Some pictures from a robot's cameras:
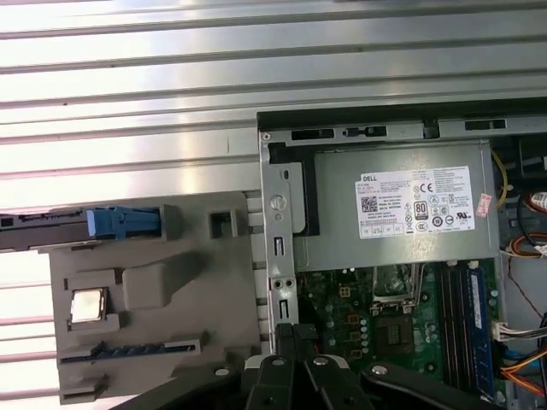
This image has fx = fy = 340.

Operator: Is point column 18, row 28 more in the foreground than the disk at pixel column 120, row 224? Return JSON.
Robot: {"value": false}
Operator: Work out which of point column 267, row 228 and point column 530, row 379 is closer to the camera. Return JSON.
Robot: {"value": "point column 267, row 228"}
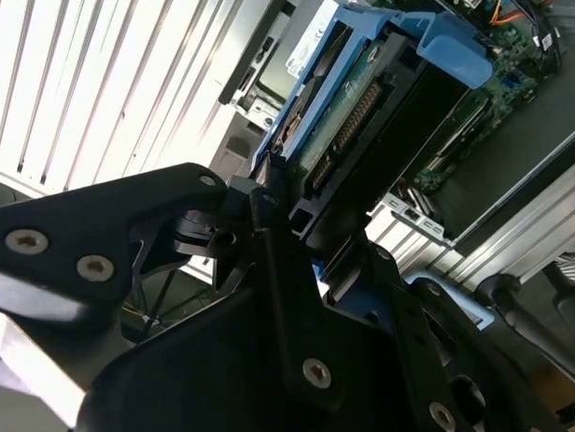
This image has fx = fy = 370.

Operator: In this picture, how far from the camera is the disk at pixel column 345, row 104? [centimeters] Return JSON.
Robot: {"value_cm": 13.2}
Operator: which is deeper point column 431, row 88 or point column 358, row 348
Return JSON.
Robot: {"value": "point column 431, row 88"}
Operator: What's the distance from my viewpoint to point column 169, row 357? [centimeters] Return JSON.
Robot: {"value_cm": 6.2}
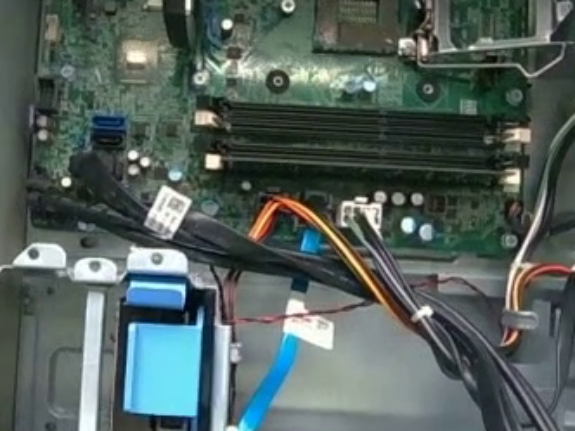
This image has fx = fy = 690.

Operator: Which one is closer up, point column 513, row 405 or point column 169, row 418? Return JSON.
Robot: {"value": "point column 169, row 418"}
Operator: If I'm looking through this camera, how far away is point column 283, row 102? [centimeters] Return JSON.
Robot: {"value_cm": 34.6}
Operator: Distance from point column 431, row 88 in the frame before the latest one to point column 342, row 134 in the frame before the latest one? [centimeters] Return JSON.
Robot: {"value_cm": 3.0}
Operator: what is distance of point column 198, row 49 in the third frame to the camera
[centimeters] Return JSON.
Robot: {"value_cm": 34.3}
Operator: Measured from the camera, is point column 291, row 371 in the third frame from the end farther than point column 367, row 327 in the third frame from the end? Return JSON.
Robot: {"value": false}
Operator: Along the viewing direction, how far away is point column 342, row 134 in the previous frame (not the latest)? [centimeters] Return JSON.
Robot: {"value_cm": 12.2}
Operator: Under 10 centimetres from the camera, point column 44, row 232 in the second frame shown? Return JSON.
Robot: {"value": true}
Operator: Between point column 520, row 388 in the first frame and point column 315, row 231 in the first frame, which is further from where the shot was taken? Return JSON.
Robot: {"value": "point column 520, row 388 in the first frame"}
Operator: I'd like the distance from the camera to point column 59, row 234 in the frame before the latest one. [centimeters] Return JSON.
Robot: {"value_cm": 7.0}
